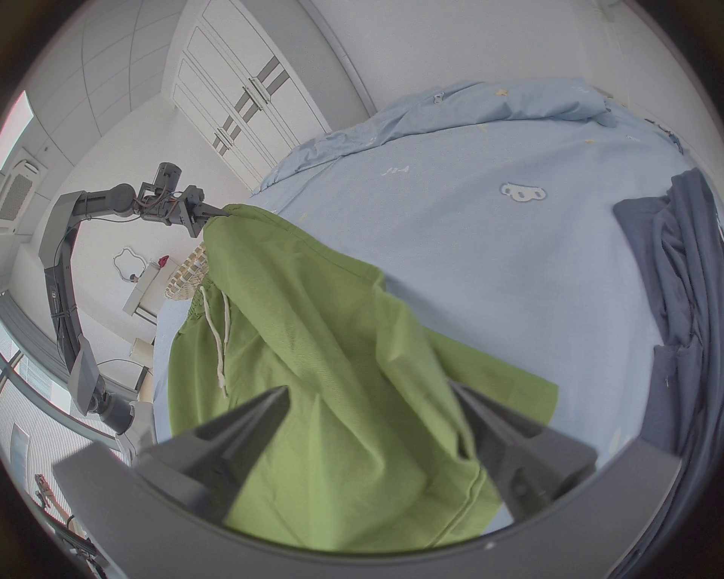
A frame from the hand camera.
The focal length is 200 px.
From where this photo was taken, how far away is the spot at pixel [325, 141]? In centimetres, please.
63.7 cm
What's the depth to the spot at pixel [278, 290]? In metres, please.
0.166 m
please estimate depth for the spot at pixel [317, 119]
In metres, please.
0.990 m
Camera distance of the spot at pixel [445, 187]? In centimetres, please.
22.8 cm
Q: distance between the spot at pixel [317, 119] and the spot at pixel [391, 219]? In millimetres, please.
1296 mm
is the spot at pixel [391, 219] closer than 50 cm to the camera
yes
